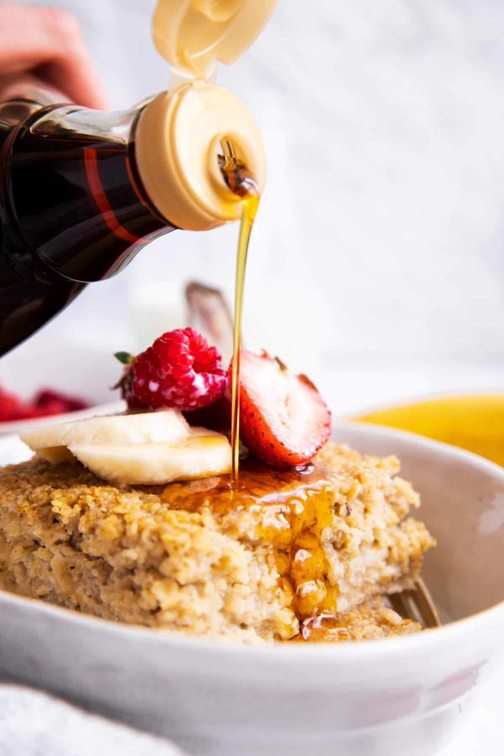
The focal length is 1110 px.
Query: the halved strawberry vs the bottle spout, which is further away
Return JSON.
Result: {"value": "halved strawberry"}
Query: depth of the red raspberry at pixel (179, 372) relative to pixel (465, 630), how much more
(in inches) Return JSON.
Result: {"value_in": 1.7}
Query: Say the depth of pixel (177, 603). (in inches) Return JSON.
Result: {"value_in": 8.7}
